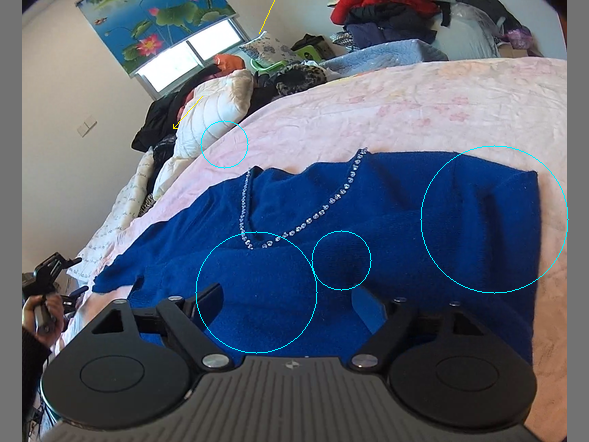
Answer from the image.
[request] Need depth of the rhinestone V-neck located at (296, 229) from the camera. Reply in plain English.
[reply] The rhinestone V-neck located at (296, 229) sits about 21.9cm away.
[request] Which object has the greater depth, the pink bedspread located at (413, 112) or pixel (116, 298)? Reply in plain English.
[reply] Probably pixel (116, 298).
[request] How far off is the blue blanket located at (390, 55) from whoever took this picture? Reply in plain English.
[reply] Depth: 56.5cm.
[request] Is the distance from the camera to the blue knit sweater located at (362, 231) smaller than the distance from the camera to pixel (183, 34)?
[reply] yep
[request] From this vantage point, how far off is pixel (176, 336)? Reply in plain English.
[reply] Estimated at 6.6cm.
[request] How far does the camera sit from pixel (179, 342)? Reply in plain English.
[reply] Approximately 6.4cm.
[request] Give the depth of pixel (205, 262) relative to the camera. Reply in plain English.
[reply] It's roughly 25.4cm from the lens.
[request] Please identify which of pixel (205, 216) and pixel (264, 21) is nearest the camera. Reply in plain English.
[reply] Pixel (205, 216) is nearer the lens.
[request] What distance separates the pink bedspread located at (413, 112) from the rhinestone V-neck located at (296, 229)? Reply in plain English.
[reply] Estimated: 20.6cm.
